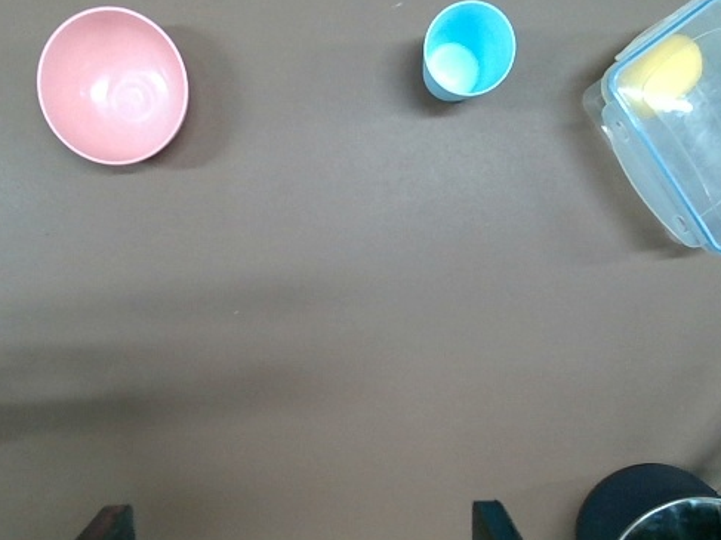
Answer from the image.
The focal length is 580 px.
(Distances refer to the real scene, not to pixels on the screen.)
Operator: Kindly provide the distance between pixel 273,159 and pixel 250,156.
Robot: ~2.2 centimetres
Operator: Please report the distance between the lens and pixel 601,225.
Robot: ~58.6 centimetres
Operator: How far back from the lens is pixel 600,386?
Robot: ~60.4 centimetres
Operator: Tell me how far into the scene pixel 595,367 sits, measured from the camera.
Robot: ~60.1 centimetres
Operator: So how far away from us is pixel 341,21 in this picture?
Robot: ~55.8 centimetres
